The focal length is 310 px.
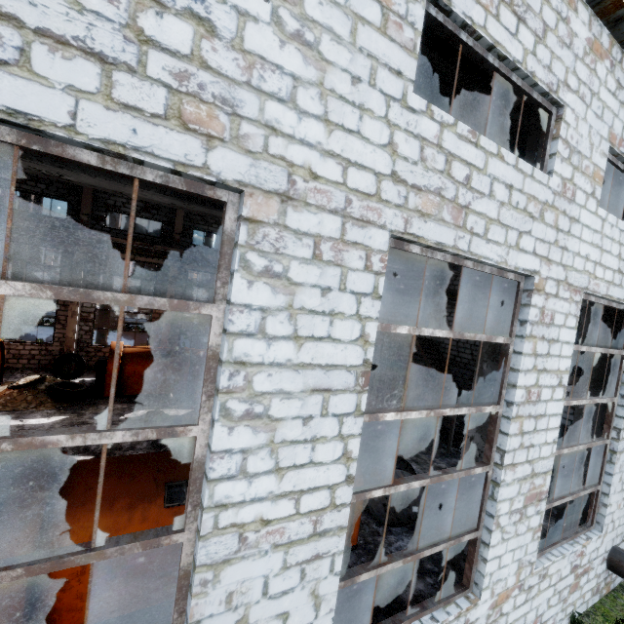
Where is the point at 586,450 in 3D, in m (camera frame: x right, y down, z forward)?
(6.98, 3.53, 7.94)

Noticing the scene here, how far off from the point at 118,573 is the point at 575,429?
34.7ft

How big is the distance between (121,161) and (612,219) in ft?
25.4

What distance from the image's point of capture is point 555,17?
4.29m

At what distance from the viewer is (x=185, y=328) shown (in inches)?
1421

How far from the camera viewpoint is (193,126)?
2.34 metres

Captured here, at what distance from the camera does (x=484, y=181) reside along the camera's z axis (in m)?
3.95

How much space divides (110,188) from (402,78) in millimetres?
3121

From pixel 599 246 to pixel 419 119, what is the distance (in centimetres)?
464

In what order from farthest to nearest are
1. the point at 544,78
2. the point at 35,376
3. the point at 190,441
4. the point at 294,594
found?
the point at 35,376 → the point at 190,441 → the point at 544,78 → the point at 294,594

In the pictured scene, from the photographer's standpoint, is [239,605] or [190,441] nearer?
[239,605]

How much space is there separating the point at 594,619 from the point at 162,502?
31.5 ft

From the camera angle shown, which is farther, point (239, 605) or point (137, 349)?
point (137, 349)

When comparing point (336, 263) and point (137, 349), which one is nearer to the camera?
point (336, 263)

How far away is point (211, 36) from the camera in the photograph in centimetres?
233

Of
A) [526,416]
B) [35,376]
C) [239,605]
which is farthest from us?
[35,376]

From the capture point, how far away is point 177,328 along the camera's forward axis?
1947 centimetres

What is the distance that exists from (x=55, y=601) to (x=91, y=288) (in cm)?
1604

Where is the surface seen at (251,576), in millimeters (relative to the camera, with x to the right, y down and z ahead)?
(-578, 2509, 2957)

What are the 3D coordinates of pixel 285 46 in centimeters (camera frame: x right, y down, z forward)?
(-22, -221, 260)

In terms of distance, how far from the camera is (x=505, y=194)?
4172 millimetres

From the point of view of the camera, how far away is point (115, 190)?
3.09 meters

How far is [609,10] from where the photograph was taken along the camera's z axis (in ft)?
15.3
